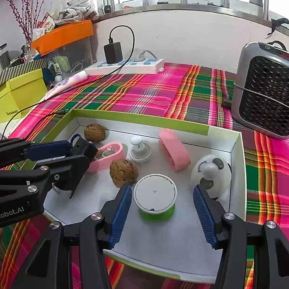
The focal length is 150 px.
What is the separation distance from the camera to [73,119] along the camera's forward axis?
218 mm

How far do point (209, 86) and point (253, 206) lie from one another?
0.264 m

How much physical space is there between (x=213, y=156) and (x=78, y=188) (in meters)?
0.151

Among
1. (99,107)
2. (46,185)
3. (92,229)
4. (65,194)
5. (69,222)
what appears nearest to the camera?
(92,229)

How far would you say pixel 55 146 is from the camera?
0.150m

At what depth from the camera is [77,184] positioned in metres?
0.144

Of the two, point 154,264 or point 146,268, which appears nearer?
point 146,268

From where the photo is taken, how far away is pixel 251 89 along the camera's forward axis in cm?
14.4

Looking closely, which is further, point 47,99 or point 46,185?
point 47,99

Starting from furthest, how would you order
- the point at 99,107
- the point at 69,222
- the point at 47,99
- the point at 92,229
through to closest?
the point at 47,99, the point at 99,107, the point at 69,222, the point at 92,229

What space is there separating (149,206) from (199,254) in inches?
2.52

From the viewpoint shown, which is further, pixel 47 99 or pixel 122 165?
pixel 47 99

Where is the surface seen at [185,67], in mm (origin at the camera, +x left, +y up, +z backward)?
(-116, 232, -387)

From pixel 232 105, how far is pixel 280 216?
0.557 feet

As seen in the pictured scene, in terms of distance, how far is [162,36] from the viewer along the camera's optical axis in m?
0.420

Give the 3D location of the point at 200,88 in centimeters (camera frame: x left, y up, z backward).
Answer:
(-11.6, 12.1, -28.3)

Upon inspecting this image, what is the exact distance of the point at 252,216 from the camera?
10.4 cm

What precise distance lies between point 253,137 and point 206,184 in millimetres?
126

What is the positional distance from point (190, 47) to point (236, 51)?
0.158m

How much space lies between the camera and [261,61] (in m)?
0.113

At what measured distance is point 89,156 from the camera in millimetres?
151

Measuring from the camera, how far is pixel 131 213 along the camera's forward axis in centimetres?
13.0

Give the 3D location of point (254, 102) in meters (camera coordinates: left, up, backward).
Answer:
(-0.144, 0.059, -0.151)
